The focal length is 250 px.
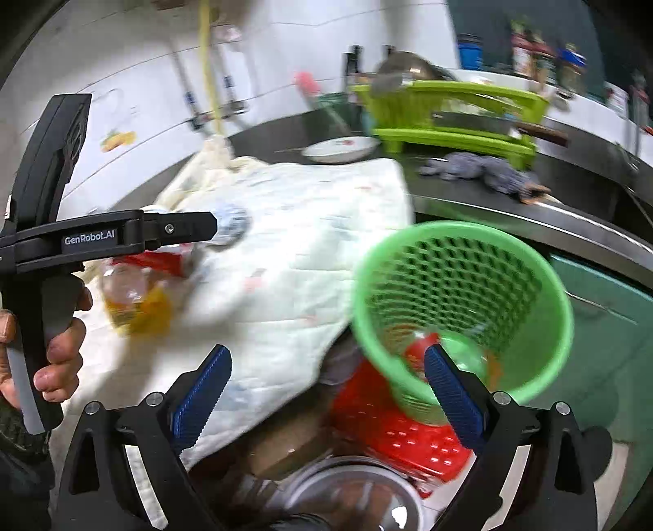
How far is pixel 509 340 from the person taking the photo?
31.5cm

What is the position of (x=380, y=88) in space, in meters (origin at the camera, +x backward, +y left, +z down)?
(-0.404, -0.116, -0.393)

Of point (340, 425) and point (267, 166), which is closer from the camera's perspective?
point (340, 425)

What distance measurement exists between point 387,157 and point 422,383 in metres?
0.501

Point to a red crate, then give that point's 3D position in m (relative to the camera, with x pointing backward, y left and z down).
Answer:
(408, 437), at (-0.347, -0.142, 0.271)

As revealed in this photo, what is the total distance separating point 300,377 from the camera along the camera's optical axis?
275 mm

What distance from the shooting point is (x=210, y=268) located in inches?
12.02

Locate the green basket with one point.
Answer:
(543, 294)

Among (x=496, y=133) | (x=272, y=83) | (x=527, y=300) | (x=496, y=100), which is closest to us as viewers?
(x=527, y=300)

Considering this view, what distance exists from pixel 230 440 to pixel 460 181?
1.708ft

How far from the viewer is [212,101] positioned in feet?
1.849

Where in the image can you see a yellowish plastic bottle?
(135,298)

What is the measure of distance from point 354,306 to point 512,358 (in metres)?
0.281

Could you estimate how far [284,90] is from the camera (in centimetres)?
64.6

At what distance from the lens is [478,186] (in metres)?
0.348

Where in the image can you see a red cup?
[420,347]

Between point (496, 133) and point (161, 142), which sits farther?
point (161, 142)

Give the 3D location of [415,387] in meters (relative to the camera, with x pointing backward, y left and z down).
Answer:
(-0.183, -0.074, 0.089)

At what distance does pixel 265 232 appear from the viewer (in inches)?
13.38

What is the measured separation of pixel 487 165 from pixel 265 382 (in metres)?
0.455

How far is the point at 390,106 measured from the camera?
0.453 m
